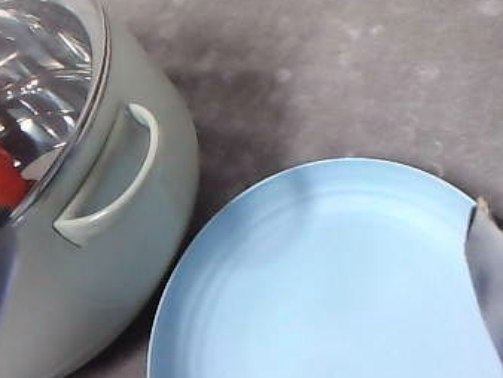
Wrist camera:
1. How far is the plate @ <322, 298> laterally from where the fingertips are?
2 inches to the right
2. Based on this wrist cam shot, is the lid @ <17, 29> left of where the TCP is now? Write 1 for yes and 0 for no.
1
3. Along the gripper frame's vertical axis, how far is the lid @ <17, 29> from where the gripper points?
2 inches down
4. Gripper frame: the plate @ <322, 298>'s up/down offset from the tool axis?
7 inches down
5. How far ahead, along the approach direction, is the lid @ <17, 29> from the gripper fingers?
12 inches
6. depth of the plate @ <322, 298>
15 inches
